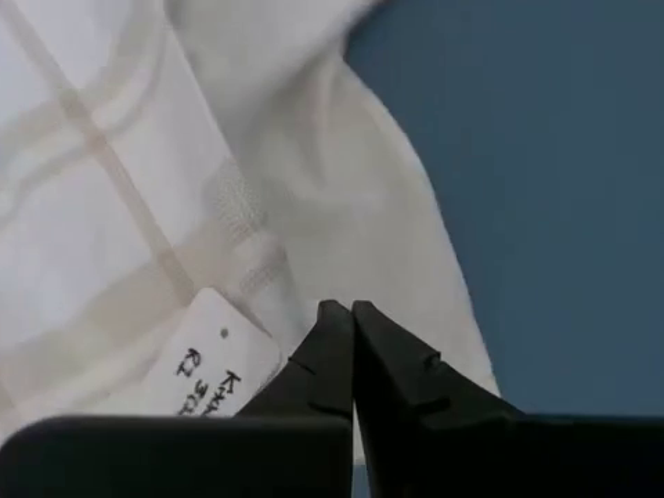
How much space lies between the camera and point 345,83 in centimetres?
21.7

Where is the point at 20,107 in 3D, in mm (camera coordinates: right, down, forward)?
(-111, -51, 153)

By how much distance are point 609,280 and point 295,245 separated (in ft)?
0.568

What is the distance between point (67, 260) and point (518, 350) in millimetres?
206

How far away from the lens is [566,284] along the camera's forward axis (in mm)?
240

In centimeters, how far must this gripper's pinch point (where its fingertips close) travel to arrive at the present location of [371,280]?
9.7

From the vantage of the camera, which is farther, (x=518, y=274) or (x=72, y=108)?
(x=518, y=274)

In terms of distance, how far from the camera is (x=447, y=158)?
0.753 feet

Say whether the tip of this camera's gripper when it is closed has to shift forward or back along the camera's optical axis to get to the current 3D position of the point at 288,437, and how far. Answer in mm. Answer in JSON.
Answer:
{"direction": "back", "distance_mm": 76}

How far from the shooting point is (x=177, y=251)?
0.464 feet

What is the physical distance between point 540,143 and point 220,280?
7.57 inches

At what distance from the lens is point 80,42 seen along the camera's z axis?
0.497 feet

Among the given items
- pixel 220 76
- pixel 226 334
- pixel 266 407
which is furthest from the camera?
pixel 220 76

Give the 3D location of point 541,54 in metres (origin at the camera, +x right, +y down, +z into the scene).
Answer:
(0.114, -0.106, 0.250)

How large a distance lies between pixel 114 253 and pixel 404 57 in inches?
6.66

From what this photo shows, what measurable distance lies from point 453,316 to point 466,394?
153 millimetres

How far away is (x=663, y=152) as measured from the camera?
264mm

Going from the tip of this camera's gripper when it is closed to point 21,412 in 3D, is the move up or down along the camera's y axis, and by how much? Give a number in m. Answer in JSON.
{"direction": "down", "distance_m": 0.036}

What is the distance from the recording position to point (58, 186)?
151mm

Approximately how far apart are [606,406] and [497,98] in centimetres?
17.1

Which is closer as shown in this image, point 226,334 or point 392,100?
point 226,334

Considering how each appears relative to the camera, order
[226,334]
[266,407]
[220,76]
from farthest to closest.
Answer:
[220,76], [226,334], [266,407]

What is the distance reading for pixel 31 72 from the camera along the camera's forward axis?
0.152m

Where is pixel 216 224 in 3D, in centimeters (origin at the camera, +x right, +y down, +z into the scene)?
(-3.7, -0.8, 14.0)

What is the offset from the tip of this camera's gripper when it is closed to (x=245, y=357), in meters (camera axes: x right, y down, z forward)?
(-0.030, 0.011, 0.018)

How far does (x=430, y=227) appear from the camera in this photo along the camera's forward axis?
21.5 cm

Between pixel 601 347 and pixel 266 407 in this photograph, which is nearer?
pixel 266 407
